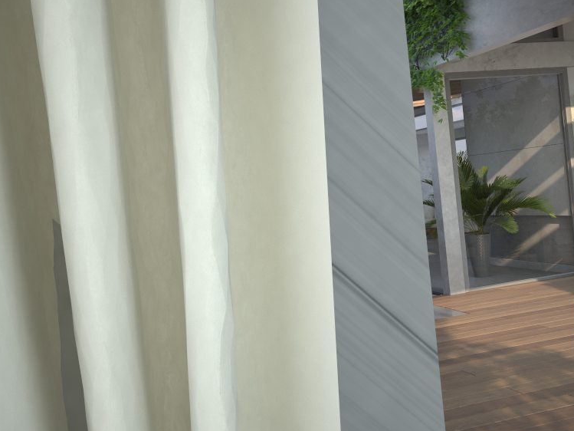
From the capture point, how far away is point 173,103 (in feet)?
1.83

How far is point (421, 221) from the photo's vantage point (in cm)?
80

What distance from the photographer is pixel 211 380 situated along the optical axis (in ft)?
1.80

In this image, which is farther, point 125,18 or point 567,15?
point 567,15

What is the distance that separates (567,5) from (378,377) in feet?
19.9

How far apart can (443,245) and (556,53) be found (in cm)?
292

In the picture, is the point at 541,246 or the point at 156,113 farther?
the point at 541,246

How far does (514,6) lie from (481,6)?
514 millimetres

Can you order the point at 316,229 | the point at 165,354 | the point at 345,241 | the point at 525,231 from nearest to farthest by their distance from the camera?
1. the point at 316,229
2. the point at 165,354
3. the point at 345,241
4. the point at 525,231

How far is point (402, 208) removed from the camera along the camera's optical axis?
0.79m

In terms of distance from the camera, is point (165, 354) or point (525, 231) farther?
point (525, 231)

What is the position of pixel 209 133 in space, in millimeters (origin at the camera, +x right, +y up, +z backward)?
(-62, 66, -541)

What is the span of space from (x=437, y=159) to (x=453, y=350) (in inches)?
122

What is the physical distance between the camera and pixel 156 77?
625 millimetres

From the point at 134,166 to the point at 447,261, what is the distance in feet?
25.9

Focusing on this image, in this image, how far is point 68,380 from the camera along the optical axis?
0.67 metres

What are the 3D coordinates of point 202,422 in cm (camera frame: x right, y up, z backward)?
(-7, -17, -56)

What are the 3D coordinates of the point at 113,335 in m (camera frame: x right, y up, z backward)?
(-0.14, -0.10, -0.54)

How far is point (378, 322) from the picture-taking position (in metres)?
0.78

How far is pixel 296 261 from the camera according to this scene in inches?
24.8

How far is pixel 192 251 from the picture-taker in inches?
21.6

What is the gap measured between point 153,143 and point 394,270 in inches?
12.6

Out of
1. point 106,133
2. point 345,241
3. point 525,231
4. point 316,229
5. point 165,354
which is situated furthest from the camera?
point 525,231
